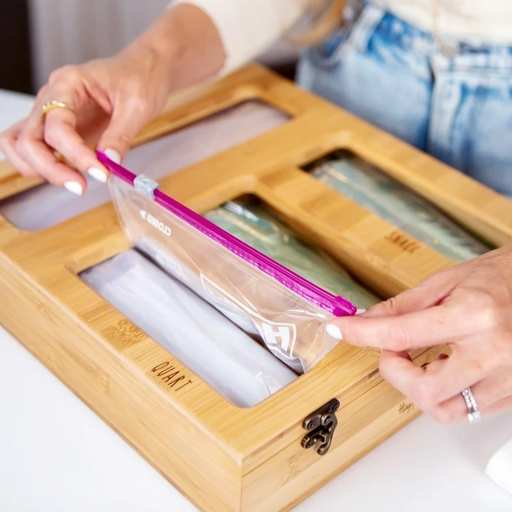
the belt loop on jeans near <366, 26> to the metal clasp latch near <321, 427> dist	44cm
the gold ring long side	2cm
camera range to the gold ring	80cm
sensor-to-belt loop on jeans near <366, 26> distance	97cm
